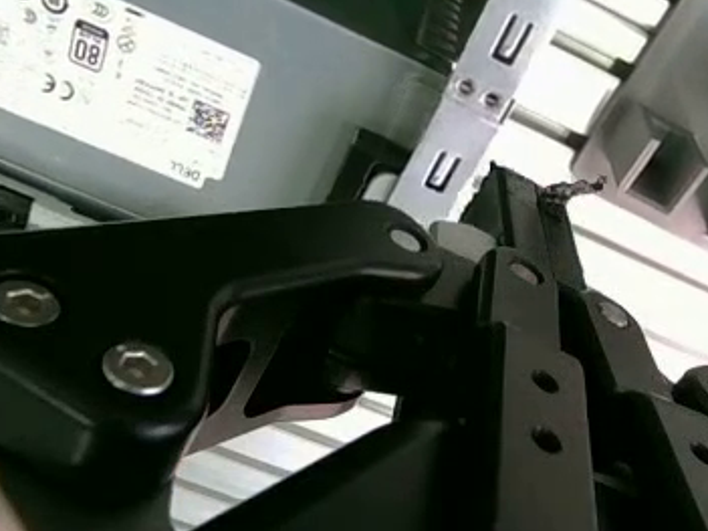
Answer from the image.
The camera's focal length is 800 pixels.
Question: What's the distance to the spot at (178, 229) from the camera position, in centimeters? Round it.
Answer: Estimated at 10 centimeters.

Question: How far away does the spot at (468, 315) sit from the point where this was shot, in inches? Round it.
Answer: Approximately 4 inches.

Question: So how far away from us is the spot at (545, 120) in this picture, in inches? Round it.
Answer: I'd say 14 inches.

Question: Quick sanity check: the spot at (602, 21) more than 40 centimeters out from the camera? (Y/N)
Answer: N

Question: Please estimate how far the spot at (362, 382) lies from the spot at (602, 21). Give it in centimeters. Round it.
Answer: Around 28 centimeters.

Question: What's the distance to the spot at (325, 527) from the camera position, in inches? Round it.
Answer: Close to 3 inches.

